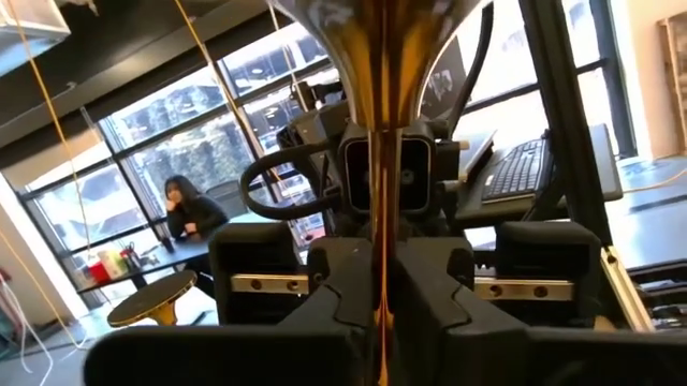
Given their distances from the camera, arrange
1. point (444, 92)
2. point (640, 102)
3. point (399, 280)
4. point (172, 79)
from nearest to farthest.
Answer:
point (399, 280) < point (444, 92) < point (640, 102) < point (172, 79)

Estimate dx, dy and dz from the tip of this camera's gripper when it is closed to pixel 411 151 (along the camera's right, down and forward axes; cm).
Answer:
(2.4, -4.2, 7.2)

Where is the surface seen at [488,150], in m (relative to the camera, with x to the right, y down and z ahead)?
(0.485, -0.157, 1.181)

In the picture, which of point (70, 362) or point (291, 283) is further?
point (70, 362)

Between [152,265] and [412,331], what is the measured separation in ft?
8.29

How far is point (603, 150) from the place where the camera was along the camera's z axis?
3.018ft

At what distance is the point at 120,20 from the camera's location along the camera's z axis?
3023 millimetres

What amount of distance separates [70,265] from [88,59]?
2.28m

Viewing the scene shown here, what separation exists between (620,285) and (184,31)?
3431 millimetres

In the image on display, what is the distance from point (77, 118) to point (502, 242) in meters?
4.37

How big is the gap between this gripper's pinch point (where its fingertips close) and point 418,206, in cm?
8.9

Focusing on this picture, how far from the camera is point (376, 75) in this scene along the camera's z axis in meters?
0.07

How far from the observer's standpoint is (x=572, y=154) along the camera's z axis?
0.46 metres

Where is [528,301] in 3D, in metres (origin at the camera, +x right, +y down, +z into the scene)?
(0.089, 0.052, 0.169)

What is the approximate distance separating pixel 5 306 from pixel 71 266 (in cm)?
61.7

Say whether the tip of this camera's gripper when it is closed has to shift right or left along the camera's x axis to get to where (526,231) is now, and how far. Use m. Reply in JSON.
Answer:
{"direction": "right", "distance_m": 0.076}

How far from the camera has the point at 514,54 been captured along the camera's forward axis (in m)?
2.68

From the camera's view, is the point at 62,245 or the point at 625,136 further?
the point at 62,245

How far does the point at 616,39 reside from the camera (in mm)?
2605

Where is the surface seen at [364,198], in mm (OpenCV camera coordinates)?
(10, 1, 197)

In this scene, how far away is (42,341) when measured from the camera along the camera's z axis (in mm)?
3502

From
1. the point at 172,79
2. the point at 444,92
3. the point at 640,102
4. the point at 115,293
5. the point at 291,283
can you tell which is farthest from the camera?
the point at 115,293

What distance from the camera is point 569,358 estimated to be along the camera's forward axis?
0.115 feet

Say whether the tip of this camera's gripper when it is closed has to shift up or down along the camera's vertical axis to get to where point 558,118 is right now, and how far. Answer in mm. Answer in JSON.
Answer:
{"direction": "up", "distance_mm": 121}

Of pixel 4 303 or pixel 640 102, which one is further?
pixel 4 303

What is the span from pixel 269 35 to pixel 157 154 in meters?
1.67

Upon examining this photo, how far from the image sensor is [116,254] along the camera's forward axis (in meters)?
2.23
